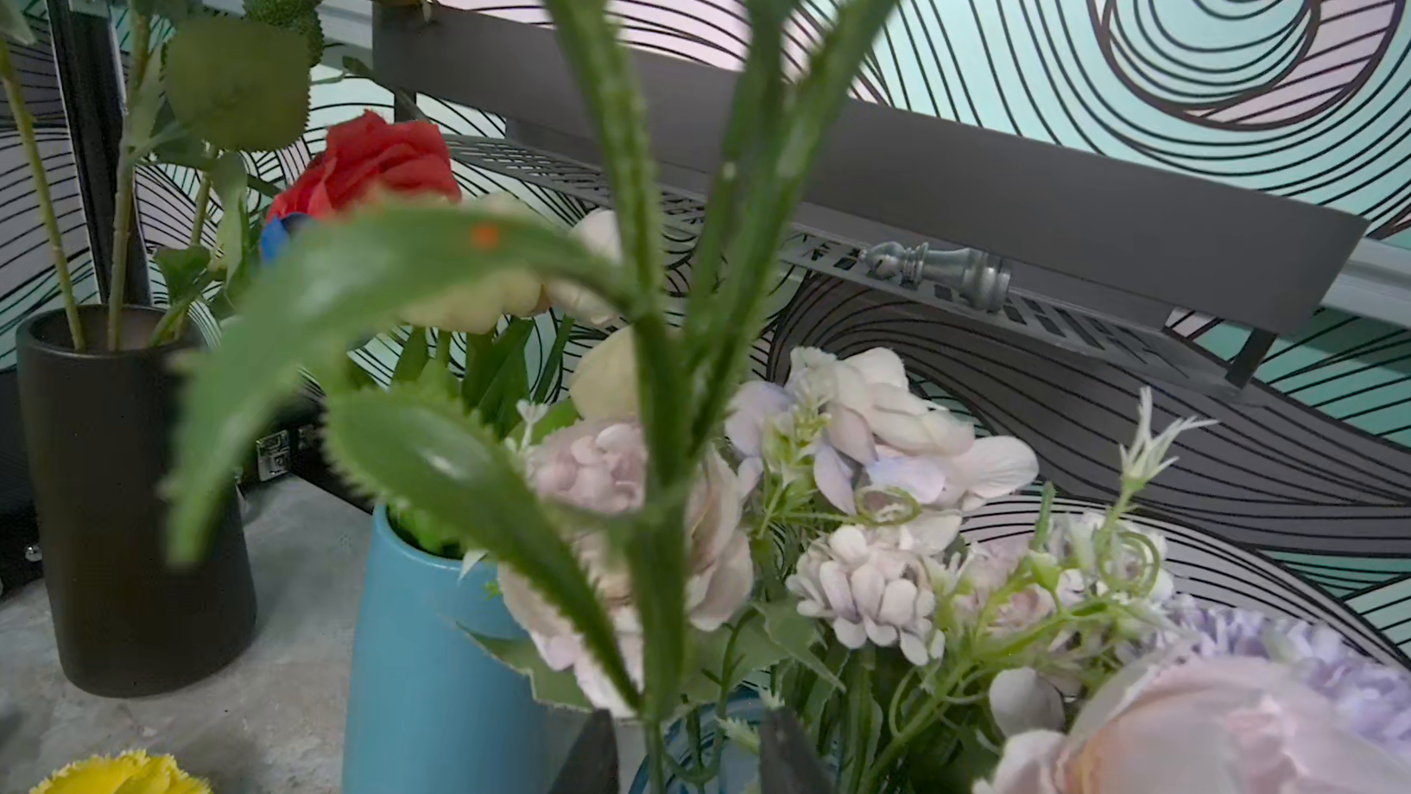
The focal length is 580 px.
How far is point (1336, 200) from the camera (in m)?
0.287
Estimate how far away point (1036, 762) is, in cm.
9.6
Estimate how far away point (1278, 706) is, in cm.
8.9
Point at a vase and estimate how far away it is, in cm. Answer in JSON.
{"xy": [447, 773], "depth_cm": 25.3}
